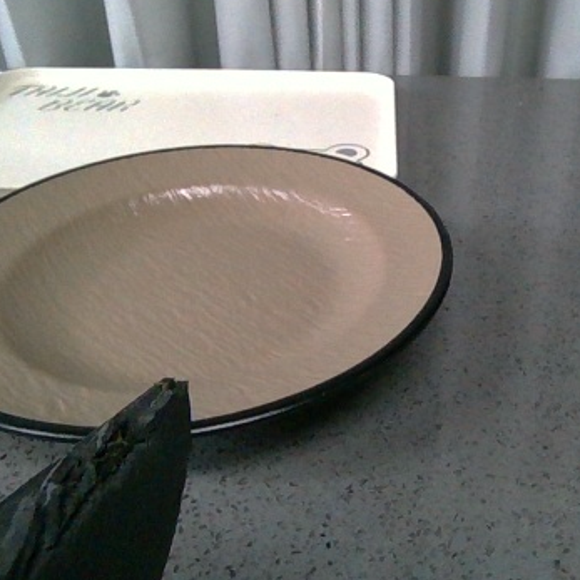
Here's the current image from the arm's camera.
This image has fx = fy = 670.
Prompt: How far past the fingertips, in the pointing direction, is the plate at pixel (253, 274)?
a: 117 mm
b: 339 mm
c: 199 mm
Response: c

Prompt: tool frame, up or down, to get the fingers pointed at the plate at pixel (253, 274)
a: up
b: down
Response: b

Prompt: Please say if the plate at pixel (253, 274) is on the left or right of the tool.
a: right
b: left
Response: b

